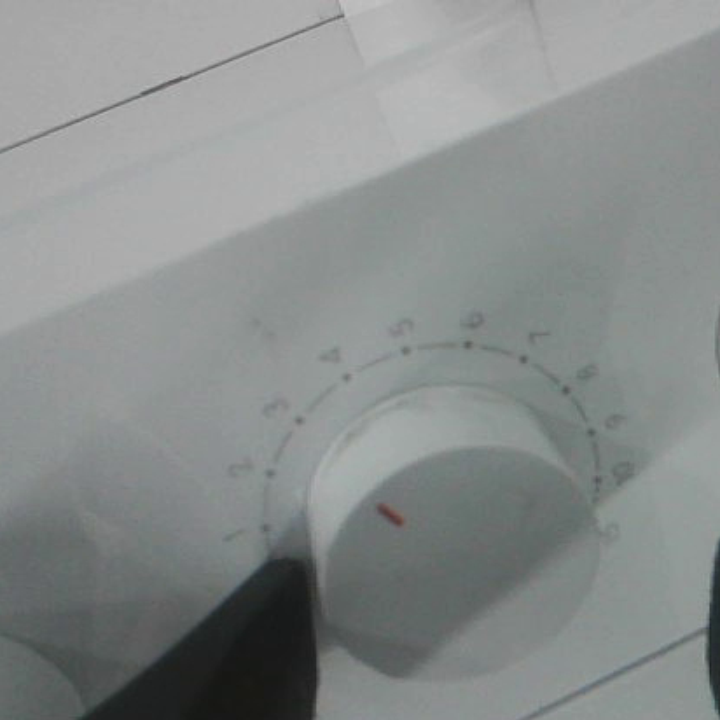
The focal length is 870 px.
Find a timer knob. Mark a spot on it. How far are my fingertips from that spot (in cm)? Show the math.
Where the fingertips would meet: pixel (488, 615), depth ~ 12.0 cm
Timer knob: pixel (453, 549), depth ~ 10.7 cm
Ahead = object depth - fingertip depth = 10.7 - 12.0 = -1.3 cm
Right of the fingertips ~ -0.4 cm
Down from the fingertips ~ -1.1 cm
Straight-line distance = sqrt(ahead**2 + right**2 + down**2) = sqrt((-1.3)**2 + (-0.4)**2 + (-1.1)**2) = 1.7 cm
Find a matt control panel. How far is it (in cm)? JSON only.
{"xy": [663, 226], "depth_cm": 11.6}
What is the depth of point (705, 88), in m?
0.111
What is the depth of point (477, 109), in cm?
11.4
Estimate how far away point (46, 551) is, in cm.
11.0
